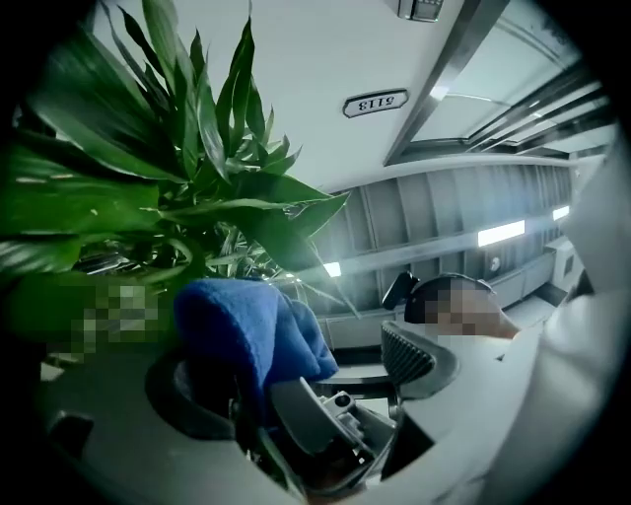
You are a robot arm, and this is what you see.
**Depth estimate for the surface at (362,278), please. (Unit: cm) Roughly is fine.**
213

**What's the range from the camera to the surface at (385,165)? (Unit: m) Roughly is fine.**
1.10

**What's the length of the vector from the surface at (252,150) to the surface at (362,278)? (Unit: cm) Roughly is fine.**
214

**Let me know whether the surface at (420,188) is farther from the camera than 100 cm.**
Yes

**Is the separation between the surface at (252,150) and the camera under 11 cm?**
No

